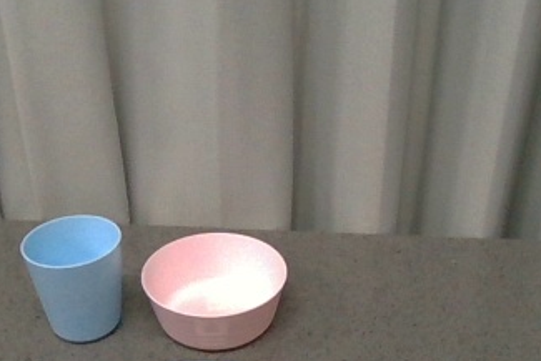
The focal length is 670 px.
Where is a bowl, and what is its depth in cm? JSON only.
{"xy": [213, 285], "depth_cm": 60.6}
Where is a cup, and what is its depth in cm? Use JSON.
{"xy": [74, 271], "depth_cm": 50.0}
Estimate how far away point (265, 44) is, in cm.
60.9
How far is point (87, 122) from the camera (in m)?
0.654
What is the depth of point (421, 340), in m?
0.547
